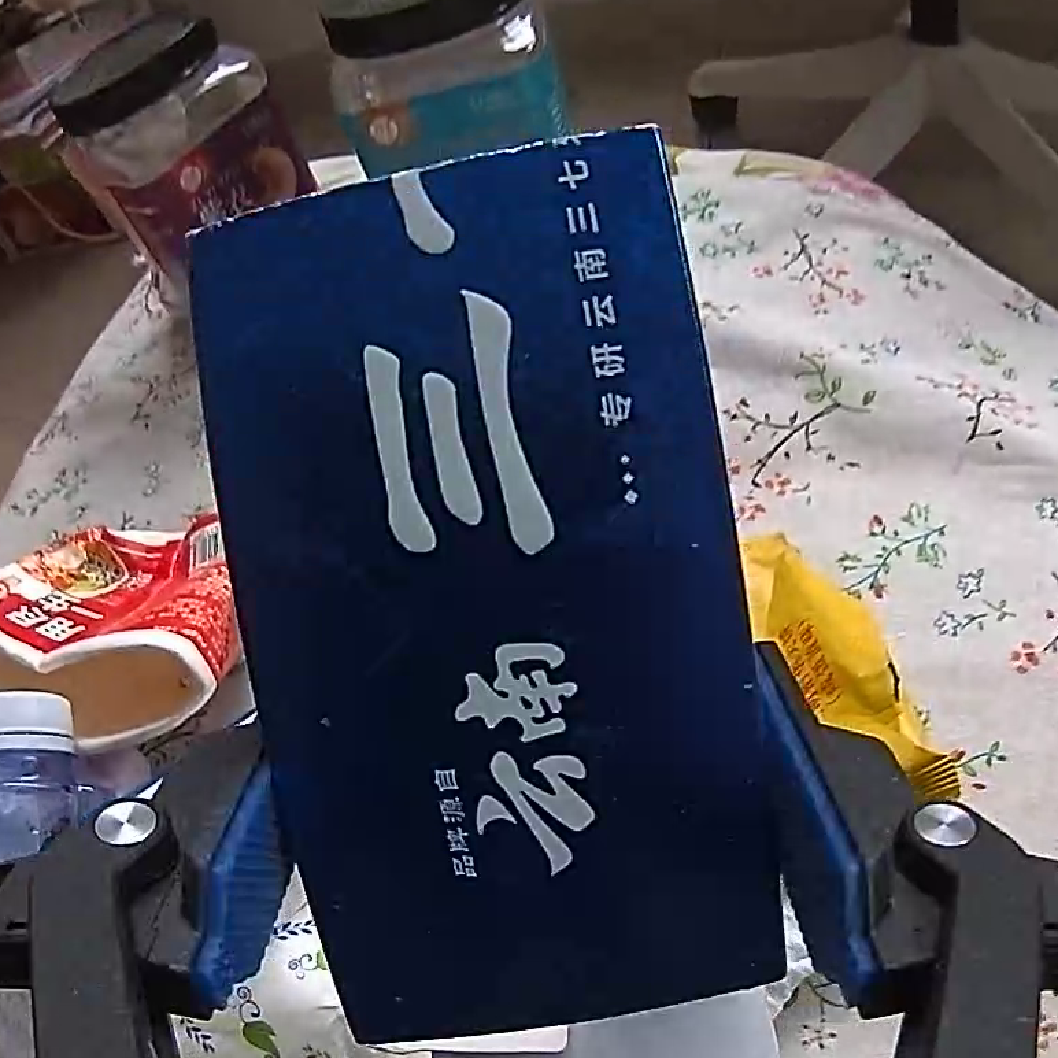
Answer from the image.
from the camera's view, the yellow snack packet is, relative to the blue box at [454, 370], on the right.
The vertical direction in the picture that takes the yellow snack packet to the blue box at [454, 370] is up.
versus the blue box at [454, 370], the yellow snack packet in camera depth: farther
